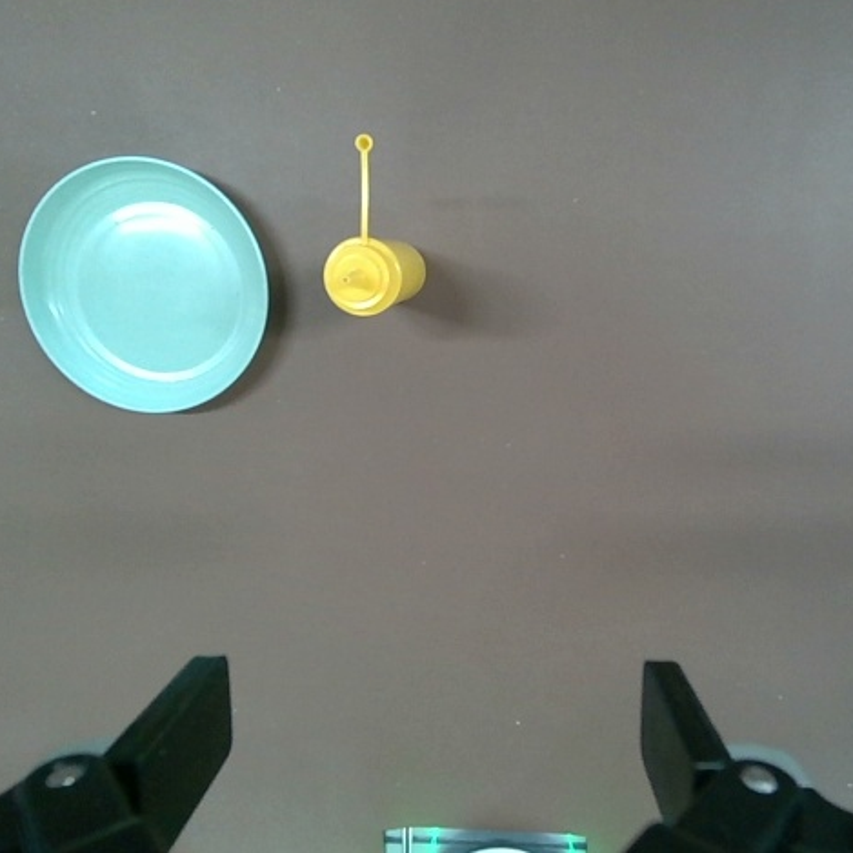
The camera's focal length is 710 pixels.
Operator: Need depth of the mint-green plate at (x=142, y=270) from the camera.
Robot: About 56.6 cm
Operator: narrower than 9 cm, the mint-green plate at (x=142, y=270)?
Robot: No
